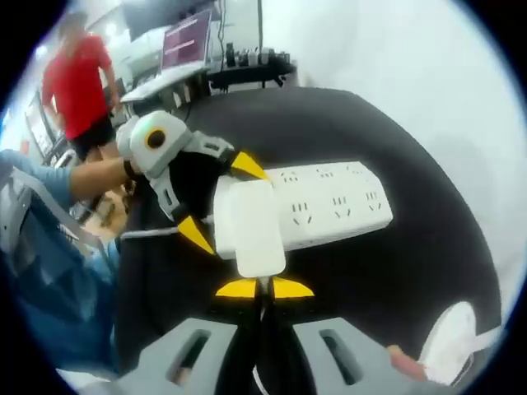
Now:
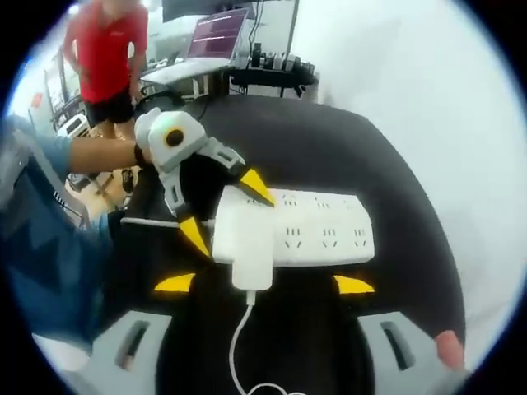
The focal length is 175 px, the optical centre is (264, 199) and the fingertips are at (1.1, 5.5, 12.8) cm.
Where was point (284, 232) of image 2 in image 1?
[290, 209]
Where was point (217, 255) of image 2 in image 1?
[222, 250]
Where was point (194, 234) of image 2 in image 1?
[195, 233]
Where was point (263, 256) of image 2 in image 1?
[271, 240]
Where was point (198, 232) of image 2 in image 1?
[198, 231]
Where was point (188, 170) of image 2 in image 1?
[178, 171]
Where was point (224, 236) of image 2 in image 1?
[225, 228]
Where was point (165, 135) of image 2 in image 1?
[146, 138]
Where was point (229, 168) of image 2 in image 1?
[217, 157]
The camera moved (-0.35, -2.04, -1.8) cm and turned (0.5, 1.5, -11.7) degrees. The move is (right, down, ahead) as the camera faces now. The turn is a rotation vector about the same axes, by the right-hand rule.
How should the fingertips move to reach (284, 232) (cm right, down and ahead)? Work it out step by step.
In image 1: (290, 209)
Lens distortion: small
Without the rotation = (290, 209) rotated by (-0.5, -1.5, 11.7) degrees = (283, 215)
Shift in y = 215 - 232 = -17 px
Pixels from centre = 215 - 199 = 16 px
Depth = (focal length × move down - pixels from centre × move ahead) / shift = (175 × (-2.04) - 16 × (-1.8)) / (-17) = (-357 - (-28.8)) / (-17) = -328.2 / (-17) = 19.3 cm
Right of the camera ≈ 2.2 cm
Down from the camera ≈ 3.8 cm
Offset = (right, down, depth) - fingertips = (2.2, 3.8, 19.3) - (1.1, 5.5, 12.8) = (1.1, -1.7, 6.5) cm
If I closed now, would that point be between the fingertips? no
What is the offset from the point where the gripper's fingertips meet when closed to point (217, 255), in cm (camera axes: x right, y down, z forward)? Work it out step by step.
In image 1: (222, 250)
Lens distortion: too large to triangulate
Depth ≈ 17.0 cm
Right of the camera ≈ -4.9 cm
Down from the camera ≈ 5.9 cm
Offset = (right, down, depth) - fingertips = (-4.9, 5.9, 17.0) - (1.1, 5.5, 12.8) = (-6.0, 0.4, 4.2) cm
If I closed now, would that point be between the fingertips? no
